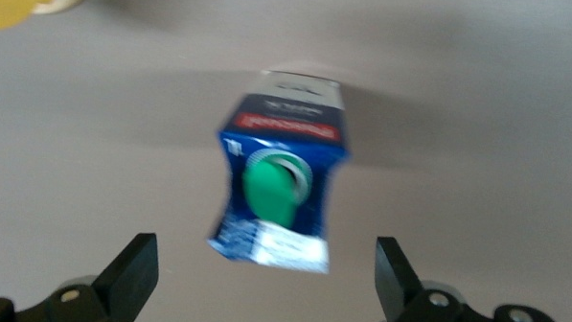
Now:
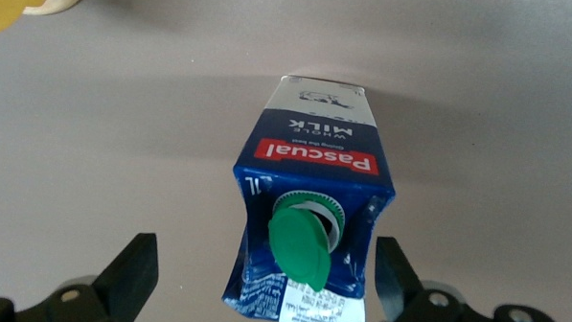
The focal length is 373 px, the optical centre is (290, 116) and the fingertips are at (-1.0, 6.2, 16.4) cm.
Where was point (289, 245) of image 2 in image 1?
[261, 191]
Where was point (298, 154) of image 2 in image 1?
[273, 125]
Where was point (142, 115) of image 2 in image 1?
[135, 107]
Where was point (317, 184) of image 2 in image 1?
[288, 146]
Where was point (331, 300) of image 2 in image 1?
[297, 241]
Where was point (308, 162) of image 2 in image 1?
[281, 130]
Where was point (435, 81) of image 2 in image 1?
[399, 78]
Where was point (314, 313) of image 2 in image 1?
[286, 254]
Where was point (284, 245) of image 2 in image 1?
[257, 191]
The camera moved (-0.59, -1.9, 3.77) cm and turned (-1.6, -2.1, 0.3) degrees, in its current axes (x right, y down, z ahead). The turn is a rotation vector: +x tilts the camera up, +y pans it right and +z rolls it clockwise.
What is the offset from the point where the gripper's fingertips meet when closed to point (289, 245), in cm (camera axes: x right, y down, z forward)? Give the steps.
In image 1: (261, 191)
Lens distortion: small
With the camera's turn undone = (261, 191) rotated by (1.6, 2.1, -0.3) degrees = (275, 180)
Disparity in y = 180 - 245 = -65 px
Pixels from centre = 180 - 116 = 64 px
Depth = (focal length * move down - pixels from centre * move ahead) / disparity = (373 * (-1.9) - 64 * 3.77) / (-65) = (-708.7 - 241.28) / (-65) = -949.98 / (-65) = 14.6 cm
Right of the camera = (x - centre x) * depth / focal length = (289 - 290) * 14.6 / 373 = 0.0 cm
Down from the camera = (y - centre y) * depth / focal length = (245 - 116) * 14.6 / 373 = 5.0 cm
Offset = (right, down, depth) - fingertips = (0.0, 5.0, 14.6) - (-1.0, 6.2, 16.4) = (1.0, -1.2, -1.8) cm
Between the fingers? maybe
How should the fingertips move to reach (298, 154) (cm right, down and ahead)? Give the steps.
In image 1: (273, 125)
Lens distortion: small
With the camera's turn undone = (273, 125) rotated by (1.6, 2.1, -0.3) degrees = (287, 115)
Disparity in y = 115 - 154 = -39 px
Pixels from centre = 115 - 116 = -1 px
Depth = (focal length * move down - pixels from centre * move ahead) / disparity = (373 * (-1.9) - (-1) * 3.77) / (-39) = (-708.7 - (-3.77)) / (-39) = -704.93 / (-39) = 18.1 cm
Right of the camera = (x - centre x) * depth / focal length = (298 - 290) * 18.1 / 373 = 0.4 cm
Down from the camera = (y - centre y) * depth / focal length = (154 - 116) * 18.1 / 373 = 1.8 cm
Offset = (right, down, depth) - fingertips = (0.4, 1.8, 18.1) - (-1.0, 6.2, 16.4) = (1.4, -4.4, 1.7) cm
Between the fingers? no
